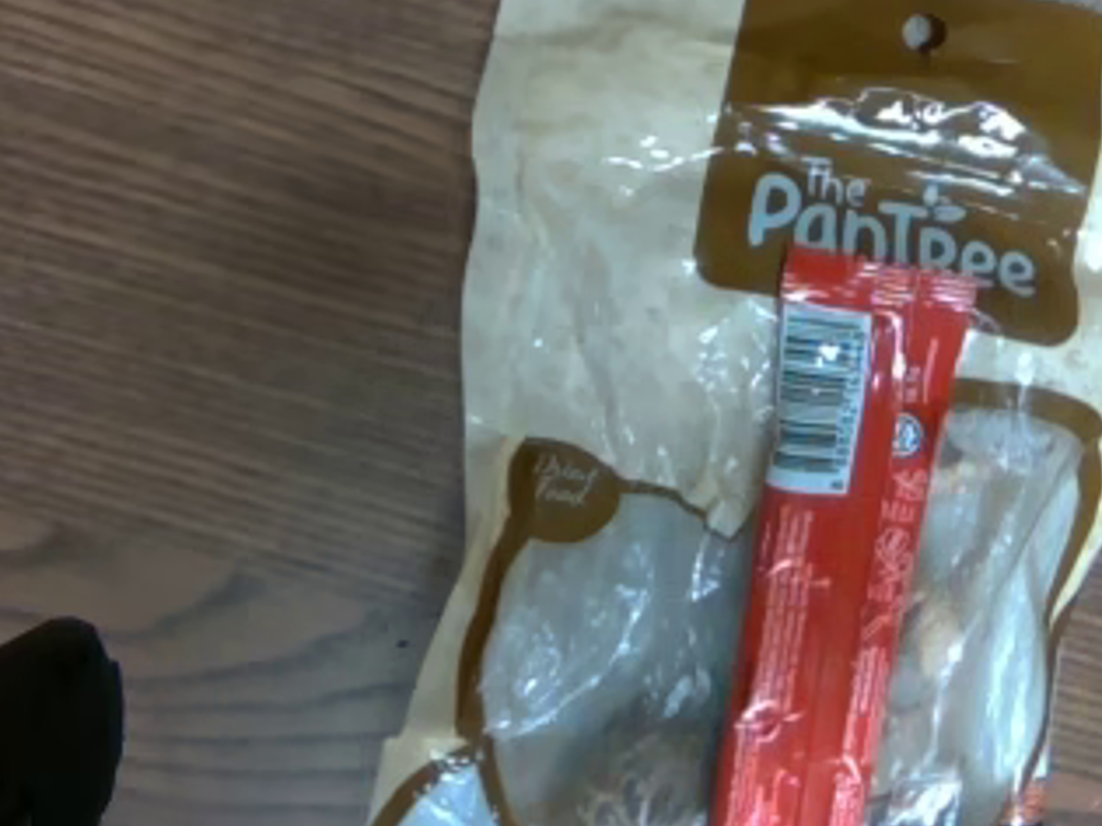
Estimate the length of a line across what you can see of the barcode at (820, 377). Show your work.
Real size ≈ 3.3 cm
Edge pixels: (809, 493), (828, 308)
Apparent size = √((828 - 809)² + (493 - 308)²) = 186 px
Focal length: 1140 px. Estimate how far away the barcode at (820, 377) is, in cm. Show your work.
Distance from the camera = focal length × real size / apparent size = 1140 × 3.3 / 186 = 20.2 cm
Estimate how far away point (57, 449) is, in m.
0.24
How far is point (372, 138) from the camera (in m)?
0.22
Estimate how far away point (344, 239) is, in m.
0.23
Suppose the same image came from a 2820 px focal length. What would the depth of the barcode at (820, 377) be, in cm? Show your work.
Distance from the camera = focal length × real size / apparent size = 2820 × 3.3 / 186 = 50.0 cm
